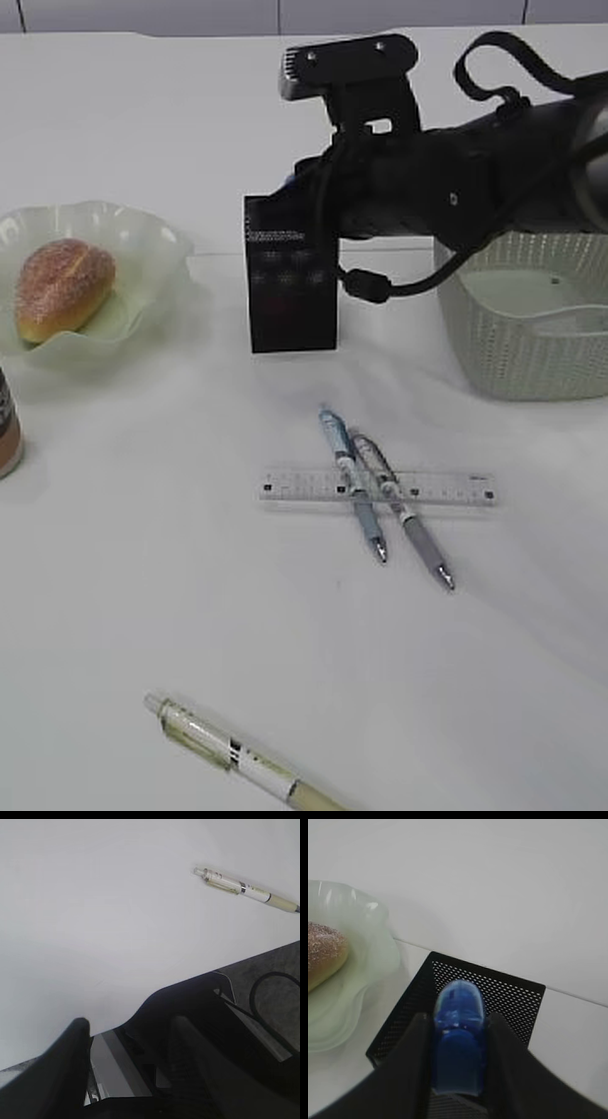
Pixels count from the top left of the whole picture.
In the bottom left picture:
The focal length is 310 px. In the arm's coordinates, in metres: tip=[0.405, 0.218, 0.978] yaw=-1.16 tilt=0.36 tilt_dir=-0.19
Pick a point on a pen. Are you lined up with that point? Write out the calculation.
Pen: pixel (246, 890)
Where the gripper would land: (86, 975)
Offset right in the image ~ 0.181 m
Offset up in the image ~ 0.093 m
Image right, in the arm's axes = (cos(yaw), sin(yaw)) = (cos(-1.16), sin(-1.16)) = (0.399, -0.917)
Image up, in the arm's axes = (-sin(yaw), cos(yaw)) = (0.917, 0.399)
Move = offset right * image right + offset up * image up = 0.181 * (0.399, -0.917) + 0.093 * (0.917, 0.399) = (0.158, -0.129) m
Target = tip + move = (0.405, 0.218) + (0.158, -0.129) = (0.563, 0.089) m
Length of the move = sqrt(0.158**2 + (-0.129)**2) = 0.204 m
Lined up (within 0.02 m)? 0.204 >= 0.02, so no
